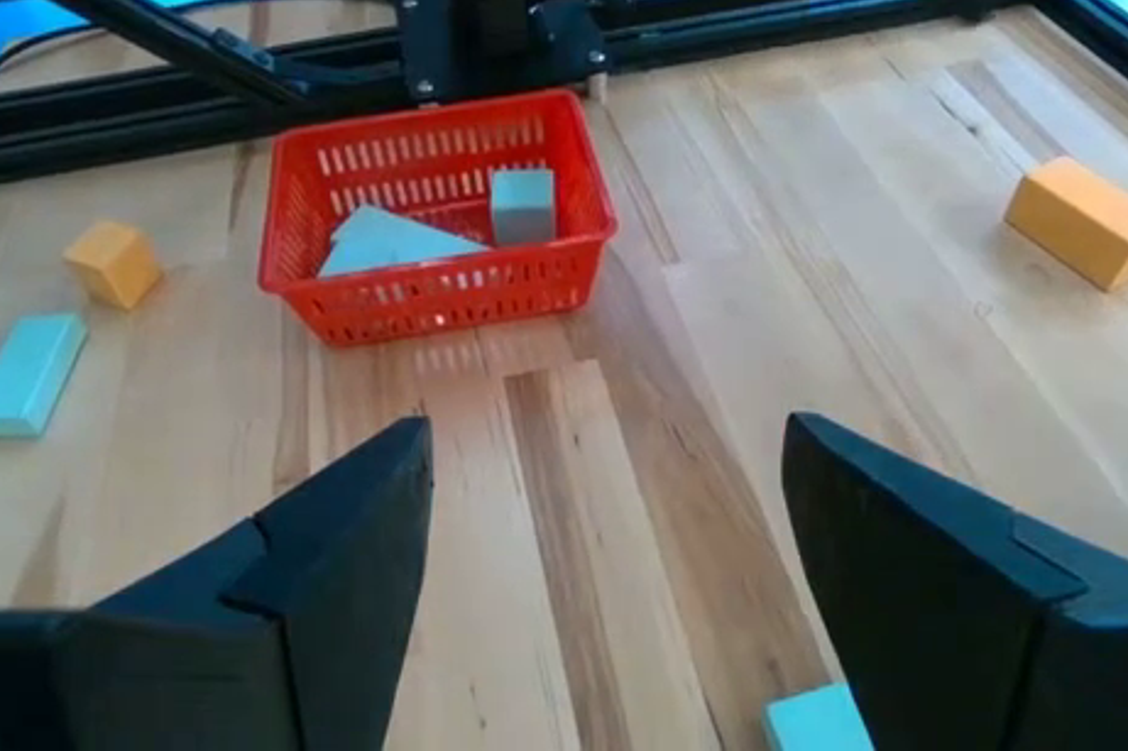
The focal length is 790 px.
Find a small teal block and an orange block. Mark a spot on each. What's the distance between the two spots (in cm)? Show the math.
Small teal block: at (13, 404), depth ≈ 35.1 cm
Orange block: at (1099, 228), depth ≈ 36.8 cm
Gap in the image plane ≈ 50.4 cm
Depth gap = 36.8 - 35.1 = 1.7 cm
Distance = √(gap in the image plane² + depth gap²) = √(50.4² + 1.7²) = 50.4 cm
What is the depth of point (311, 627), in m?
0.07
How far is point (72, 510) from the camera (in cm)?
33.0
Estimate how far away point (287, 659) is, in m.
0.06
